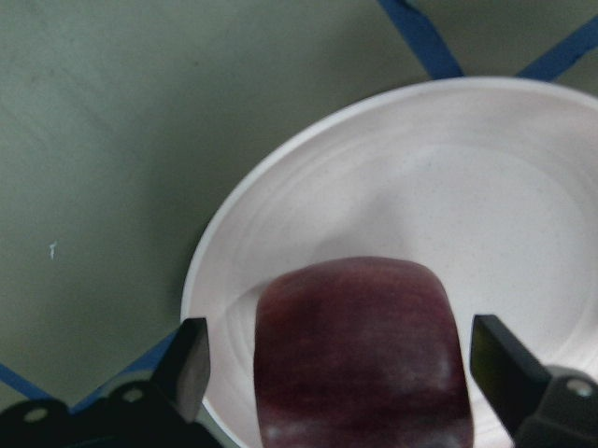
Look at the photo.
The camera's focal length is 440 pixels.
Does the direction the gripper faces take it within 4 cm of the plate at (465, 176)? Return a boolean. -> false
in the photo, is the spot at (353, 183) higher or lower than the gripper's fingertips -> higher
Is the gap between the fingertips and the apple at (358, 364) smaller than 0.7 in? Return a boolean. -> false
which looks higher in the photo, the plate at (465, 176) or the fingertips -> the plate at (465, 176)
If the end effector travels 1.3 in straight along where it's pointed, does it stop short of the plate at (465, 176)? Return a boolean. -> false
